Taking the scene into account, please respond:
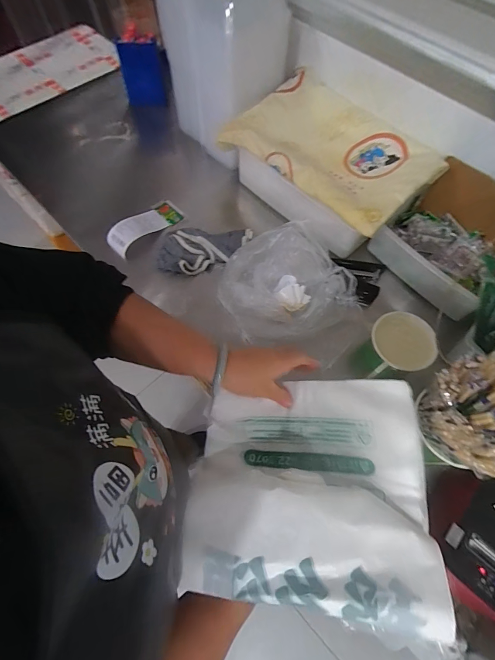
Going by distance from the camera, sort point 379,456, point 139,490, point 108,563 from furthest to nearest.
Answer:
point 379,456, point 139,490, point 108,563

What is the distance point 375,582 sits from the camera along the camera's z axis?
11.47 inches

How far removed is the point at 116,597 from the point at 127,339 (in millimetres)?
230

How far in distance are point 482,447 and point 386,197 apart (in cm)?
42.2

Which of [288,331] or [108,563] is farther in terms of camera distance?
[288,331]

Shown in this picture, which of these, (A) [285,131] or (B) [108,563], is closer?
(B) [108,563]

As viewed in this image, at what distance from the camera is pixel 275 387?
405mm

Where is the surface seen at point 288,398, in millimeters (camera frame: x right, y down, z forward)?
(52, 87, 416)

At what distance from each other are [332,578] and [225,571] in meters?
0.099

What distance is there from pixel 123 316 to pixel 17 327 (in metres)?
0.145

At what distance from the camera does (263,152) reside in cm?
63.6

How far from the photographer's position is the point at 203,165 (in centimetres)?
83.1

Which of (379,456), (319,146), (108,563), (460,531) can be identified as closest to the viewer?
(108,563)

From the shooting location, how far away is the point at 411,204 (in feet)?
2.254

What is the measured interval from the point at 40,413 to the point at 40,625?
110 mm

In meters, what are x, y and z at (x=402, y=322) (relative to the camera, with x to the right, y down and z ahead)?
(0.266, -0.012, 0.565)

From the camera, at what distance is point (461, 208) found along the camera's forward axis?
26.53 inches

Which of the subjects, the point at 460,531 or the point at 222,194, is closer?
the point at 460,531

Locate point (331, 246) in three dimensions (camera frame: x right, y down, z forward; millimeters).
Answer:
(176, -175, 693)

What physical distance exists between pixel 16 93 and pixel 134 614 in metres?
1.366

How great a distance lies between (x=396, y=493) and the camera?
0.348 metres

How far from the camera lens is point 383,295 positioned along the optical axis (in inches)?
26.64

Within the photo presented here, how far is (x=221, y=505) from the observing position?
1.121 feet
